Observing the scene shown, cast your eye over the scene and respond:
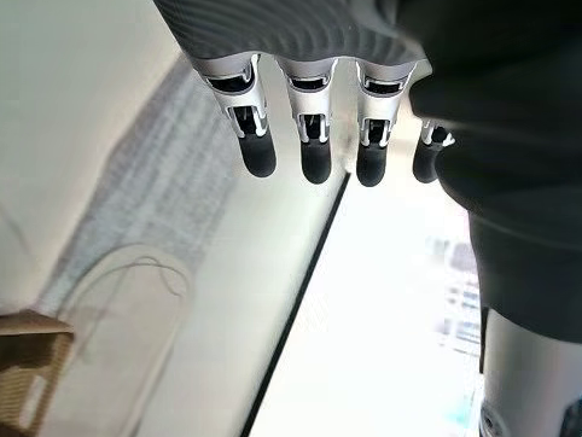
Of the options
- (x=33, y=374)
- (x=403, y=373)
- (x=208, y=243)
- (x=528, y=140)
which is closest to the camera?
(x=528, y=140)

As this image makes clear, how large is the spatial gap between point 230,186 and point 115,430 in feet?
2.642

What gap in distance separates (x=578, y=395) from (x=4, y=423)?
812 mm

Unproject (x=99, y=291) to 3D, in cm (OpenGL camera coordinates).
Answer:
(-44.8, -17.7, -93.7)

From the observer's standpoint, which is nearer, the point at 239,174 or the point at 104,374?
the point at 104,374

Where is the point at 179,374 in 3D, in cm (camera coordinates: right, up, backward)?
(-38.2, -54.2, -129.9)

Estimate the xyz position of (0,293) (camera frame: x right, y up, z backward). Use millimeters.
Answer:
(-357, -96, -505)

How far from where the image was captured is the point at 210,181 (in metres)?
1.225

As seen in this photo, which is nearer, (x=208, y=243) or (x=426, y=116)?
(x=426, y=116)

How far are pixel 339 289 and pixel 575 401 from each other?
2.069m

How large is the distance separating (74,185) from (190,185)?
716mm

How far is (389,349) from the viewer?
6.092 ft

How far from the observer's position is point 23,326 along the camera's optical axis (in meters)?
0.558

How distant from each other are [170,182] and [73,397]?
0.580 metres

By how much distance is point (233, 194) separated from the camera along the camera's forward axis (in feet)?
4.441

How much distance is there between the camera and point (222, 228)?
4.385 feet

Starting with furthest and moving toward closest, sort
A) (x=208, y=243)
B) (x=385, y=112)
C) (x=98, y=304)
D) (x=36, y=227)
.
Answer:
(x=208, y=243) → (x=98, y=304) → (x=36, y=227) → (x=385, y=112)

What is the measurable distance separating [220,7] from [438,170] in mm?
53

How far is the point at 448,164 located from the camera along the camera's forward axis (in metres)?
0.072

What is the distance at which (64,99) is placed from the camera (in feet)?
1.188

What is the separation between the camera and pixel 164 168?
1042 millimetres

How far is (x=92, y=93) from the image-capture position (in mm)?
381
